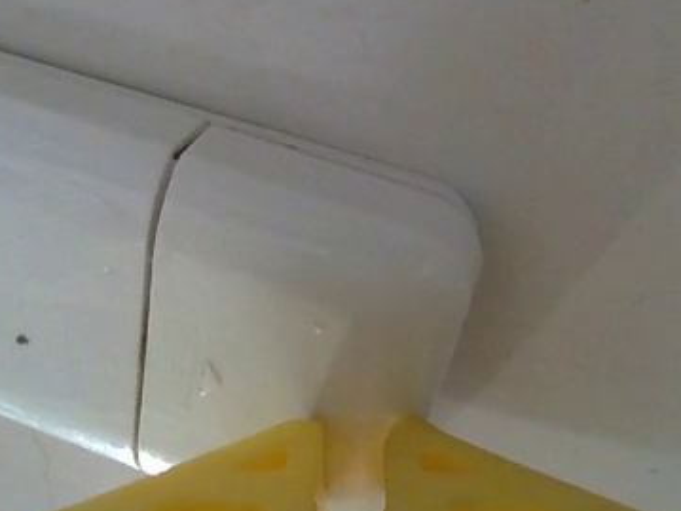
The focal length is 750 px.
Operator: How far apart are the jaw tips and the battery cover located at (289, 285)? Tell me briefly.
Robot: The battery cover located at (289, 285) sits 2.6 cm from the gripper's fingertips.
